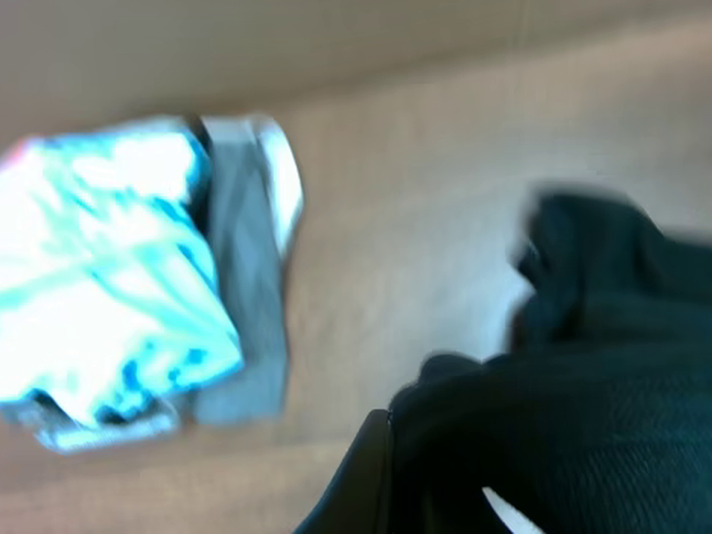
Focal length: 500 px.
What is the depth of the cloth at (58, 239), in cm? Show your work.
Real span ~ 20.3 cm
Opposite edges: (41, 139), (90, 425)
Apparent span = sqrt((90 - 41)**2 + (425 - 139)**2) = 290 px
Distance from the camera = focal length * real span / apparent span = 500 * 20.3 / 290 = 35.0 cm
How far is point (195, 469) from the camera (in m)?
0.474
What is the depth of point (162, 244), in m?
0.343
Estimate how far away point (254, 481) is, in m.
0.465
